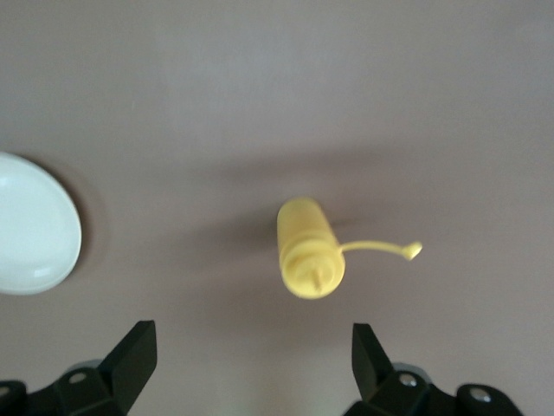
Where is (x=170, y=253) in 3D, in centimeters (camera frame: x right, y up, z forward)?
(-15.9, -6.5, 49.2)

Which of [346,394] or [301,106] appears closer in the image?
[301,106]

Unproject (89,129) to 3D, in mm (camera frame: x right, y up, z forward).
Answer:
(-252, 106, 442)

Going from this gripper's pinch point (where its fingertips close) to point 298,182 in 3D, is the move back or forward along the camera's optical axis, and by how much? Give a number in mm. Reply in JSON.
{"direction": "forward", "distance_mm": 304}

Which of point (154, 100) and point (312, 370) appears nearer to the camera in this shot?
point (154, 100)

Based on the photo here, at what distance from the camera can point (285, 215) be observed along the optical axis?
404mm

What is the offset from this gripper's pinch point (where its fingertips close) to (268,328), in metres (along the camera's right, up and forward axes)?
(-0.006, -0.129, 0.369)

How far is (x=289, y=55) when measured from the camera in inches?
16.64

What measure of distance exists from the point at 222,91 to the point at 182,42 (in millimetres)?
75

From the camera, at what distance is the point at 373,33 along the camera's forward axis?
0.42 meters

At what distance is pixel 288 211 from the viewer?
41.0 cm

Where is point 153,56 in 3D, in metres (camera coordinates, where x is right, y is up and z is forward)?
(-0.158, 0.193, 0.420)

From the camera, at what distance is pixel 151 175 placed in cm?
46.0

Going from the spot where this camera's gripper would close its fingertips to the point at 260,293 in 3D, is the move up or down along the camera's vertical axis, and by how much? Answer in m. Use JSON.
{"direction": "down", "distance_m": 0.069}

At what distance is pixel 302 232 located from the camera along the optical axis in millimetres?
328

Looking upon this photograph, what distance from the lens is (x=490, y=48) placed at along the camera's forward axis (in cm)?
42.5

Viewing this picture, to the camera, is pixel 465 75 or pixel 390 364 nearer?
pixel 390 364

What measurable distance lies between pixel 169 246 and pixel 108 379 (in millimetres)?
390

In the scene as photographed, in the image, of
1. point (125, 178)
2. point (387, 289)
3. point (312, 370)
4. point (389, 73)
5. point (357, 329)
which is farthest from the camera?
point (312, 370)

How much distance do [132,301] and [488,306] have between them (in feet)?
1.84

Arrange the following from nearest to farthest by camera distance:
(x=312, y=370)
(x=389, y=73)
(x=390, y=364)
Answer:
(x=390, y=364)
(x=389, y=73)
(x=312, y=370)

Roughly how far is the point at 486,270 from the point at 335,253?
1.095ft

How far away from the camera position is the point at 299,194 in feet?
1.55

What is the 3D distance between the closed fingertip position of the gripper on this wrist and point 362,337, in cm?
5.4

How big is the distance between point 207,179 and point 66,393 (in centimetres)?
37.8

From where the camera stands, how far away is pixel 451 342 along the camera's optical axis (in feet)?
1.80

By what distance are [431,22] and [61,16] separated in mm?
457
